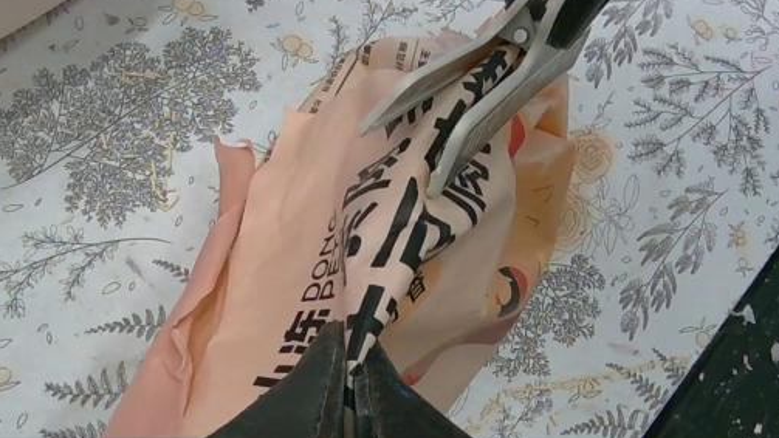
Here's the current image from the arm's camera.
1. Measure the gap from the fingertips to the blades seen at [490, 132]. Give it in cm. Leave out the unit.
6.8
